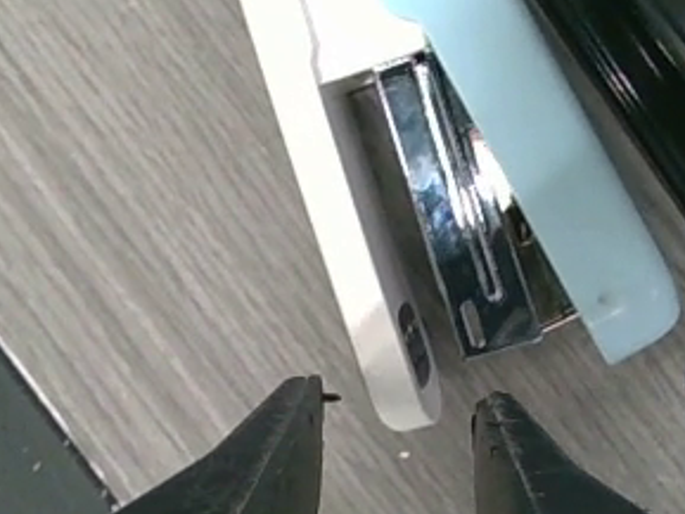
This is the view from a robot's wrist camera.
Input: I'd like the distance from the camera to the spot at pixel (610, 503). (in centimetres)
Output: Roughly 9.2 centimetres from the viewpoint.
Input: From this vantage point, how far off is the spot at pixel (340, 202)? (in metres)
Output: I'd say 0.154 metres.
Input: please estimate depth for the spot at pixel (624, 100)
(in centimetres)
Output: 16.7 centimetres from the camera.
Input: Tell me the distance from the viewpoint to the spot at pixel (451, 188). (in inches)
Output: Somewhere near 6.1 inches.
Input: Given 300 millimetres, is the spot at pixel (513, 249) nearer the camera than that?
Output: Yes
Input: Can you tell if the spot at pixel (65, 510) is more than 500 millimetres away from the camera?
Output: No
